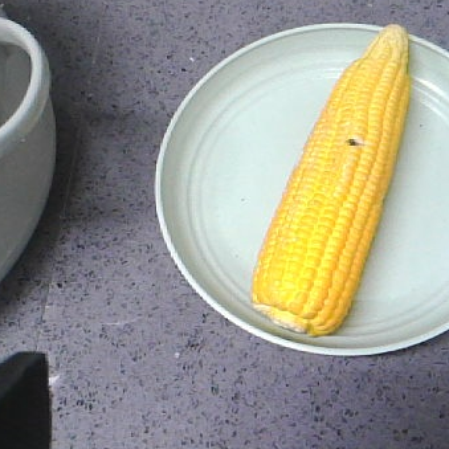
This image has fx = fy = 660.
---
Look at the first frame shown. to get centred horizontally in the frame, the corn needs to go left.
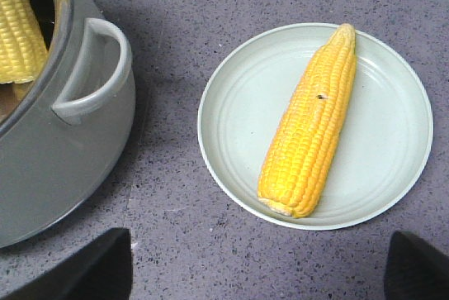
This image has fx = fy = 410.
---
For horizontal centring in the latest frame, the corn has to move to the left.
